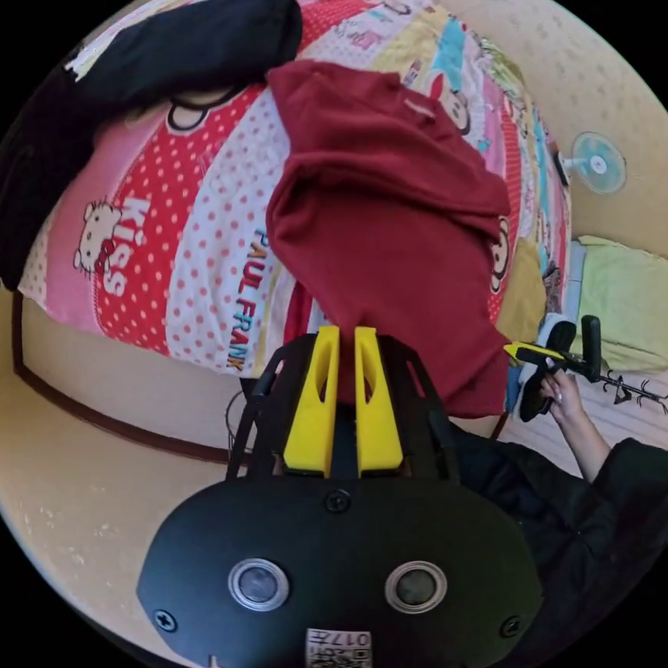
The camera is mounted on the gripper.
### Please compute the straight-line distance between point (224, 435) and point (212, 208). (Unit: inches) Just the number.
33.8

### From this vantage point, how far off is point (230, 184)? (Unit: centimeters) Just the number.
17.2

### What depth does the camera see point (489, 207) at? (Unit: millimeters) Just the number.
284

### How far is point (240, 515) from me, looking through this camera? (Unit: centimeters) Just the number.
4.2

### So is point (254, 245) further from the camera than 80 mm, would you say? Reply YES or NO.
YES

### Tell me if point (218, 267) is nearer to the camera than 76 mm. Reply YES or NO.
NO

